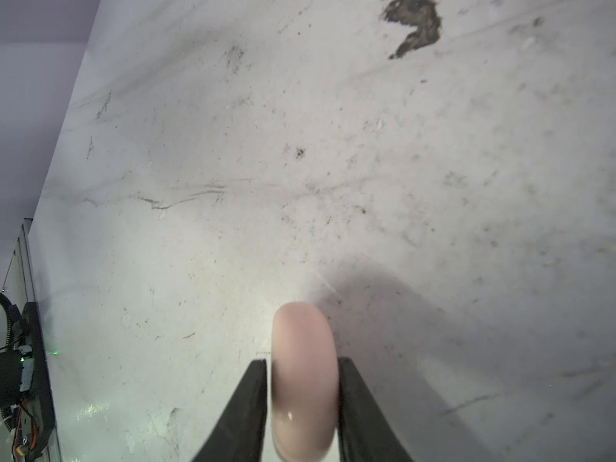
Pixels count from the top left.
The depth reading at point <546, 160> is 3.4 inches.
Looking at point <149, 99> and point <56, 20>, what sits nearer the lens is point <149, 99>.
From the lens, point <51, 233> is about 14.9 inches away.
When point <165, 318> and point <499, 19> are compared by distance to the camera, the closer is point <499, 19>.
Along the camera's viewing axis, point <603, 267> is 3.0 inches out.
